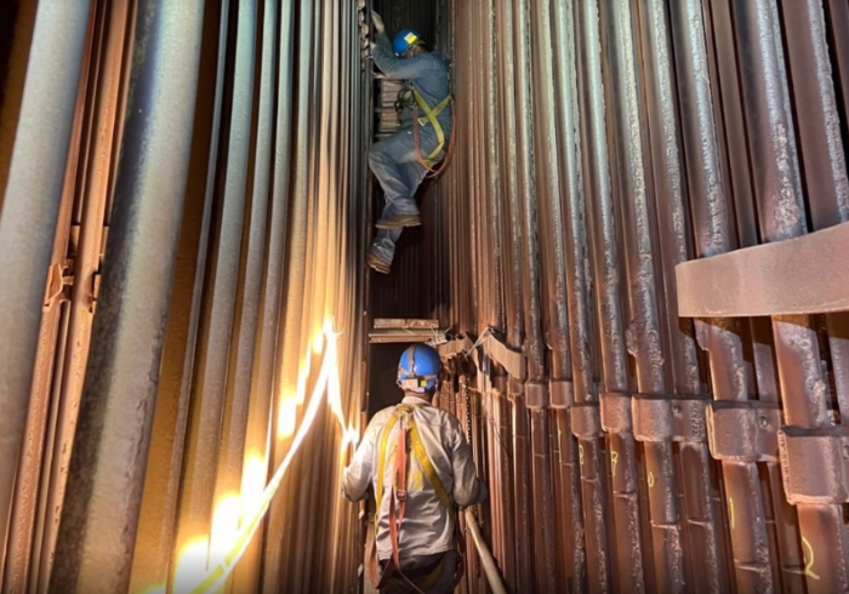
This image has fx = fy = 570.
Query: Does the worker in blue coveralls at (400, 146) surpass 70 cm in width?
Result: No
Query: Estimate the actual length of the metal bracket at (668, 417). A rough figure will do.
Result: 13 cm
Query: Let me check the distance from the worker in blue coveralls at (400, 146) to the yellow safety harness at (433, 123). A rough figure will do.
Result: 24 cm
